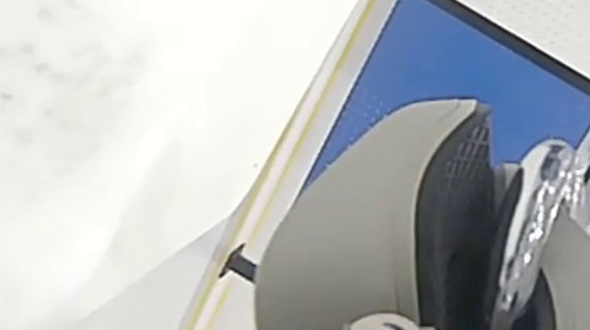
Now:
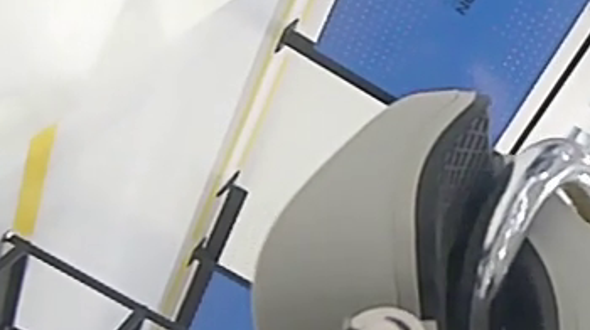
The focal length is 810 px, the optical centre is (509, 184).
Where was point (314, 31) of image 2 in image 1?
[261, 255]
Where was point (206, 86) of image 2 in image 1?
[148, 312]
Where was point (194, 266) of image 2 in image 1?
out of view
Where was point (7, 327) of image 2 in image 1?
out of view
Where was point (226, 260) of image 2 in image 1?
out of view
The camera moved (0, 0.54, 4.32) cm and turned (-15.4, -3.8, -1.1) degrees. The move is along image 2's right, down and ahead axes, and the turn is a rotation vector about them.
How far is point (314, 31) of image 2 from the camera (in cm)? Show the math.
Match in image 1: (261, 255)
Lens distortion: small
With the camera's turn undone = (261, 255) rotated by (15.4, 3.8, 1.1) degrees = (317, 32)
Disparity in x = 317 - 314 = 3 px, too small to triangulate
Depth by eye ≈ 382.2 cm
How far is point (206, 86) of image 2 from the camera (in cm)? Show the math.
Match in image 1: (148, 312)
Lens distortion: small
With the camera's turn undone = (148, 312) rotated by (15.4, 3.8, 1.1) degrees = (212, 86)
Disparity in x = 212 - 206 = 6 px, too small to triangulate
Depth by eye ≈ 334.0 cm
